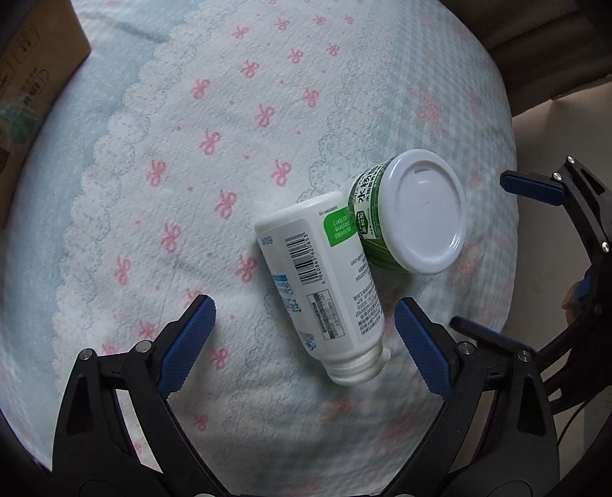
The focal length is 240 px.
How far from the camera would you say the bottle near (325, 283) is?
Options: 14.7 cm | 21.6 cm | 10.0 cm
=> 10.0 cm
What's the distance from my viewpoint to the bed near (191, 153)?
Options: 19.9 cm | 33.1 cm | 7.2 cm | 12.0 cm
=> 12.0 cm
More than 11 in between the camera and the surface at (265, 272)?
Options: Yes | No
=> No
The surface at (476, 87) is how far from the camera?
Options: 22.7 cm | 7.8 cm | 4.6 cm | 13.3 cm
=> 22.7 cm
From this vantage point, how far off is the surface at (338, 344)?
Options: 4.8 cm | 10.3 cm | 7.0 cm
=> 10.3 cm
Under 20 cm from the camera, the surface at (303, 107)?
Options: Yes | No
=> Yes
